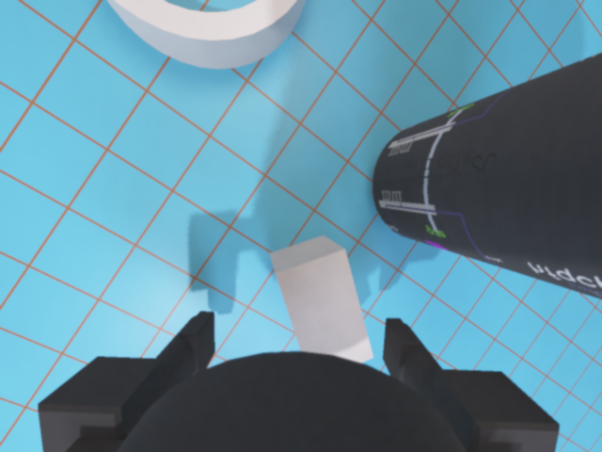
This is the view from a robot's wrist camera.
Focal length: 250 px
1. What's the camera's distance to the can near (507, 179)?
0.066 m
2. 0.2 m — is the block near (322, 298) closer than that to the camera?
yes
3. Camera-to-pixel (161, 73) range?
0.116 m
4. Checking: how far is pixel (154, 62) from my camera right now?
0.115 m
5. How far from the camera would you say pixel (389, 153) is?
0.126 m
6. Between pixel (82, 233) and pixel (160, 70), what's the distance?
0.084 m
